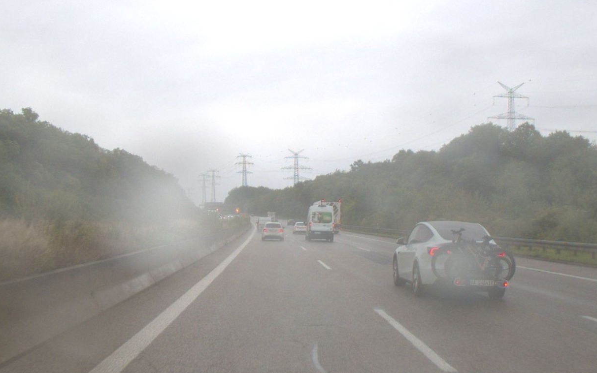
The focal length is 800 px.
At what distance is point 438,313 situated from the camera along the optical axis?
1444 centimetres

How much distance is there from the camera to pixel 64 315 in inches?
415

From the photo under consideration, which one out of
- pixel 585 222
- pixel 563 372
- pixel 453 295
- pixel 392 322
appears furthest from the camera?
pixel 585 222

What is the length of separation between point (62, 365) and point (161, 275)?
1148cm

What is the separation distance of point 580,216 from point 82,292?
38.2m

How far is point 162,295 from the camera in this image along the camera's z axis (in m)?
16.5

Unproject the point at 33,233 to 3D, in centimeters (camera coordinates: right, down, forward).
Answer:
(-373, 63, 1115)

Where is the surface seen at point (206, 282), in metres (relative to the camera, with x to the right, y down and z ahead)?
(-2.33, 2.33, 20.10)

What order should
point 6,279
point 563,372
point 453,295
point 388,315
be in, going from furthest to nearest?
point 453,295, point 388,315, point 6,279, point 563,372

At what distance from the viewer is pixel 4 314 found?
337 inches

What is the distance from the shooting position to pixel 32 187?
13.5 metres

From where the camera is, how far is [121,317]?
1258 centimetres

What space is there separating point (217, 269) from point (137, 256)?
30.0 ft

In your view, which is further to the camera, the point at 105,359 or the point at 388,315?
the point at 388,315

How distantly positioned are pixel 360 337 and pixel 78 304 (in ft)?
13.5

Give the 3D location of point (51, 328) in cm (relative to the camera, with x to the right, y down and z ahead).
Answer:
(-308, 170, 987)

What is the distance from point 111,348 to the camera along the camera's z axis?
31.9 ft

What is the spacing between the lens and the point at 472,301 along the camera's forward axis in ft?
48.2

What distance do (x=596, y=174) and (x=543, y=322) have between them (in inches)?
1436

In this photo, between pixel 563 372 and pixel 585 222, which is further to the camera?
pixel 585 222

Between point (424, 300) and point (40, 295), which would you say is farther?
point (424, 300)

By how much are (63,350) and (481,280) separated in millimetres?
8232

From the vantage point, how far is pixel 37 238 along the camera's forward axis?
1101 centimetres
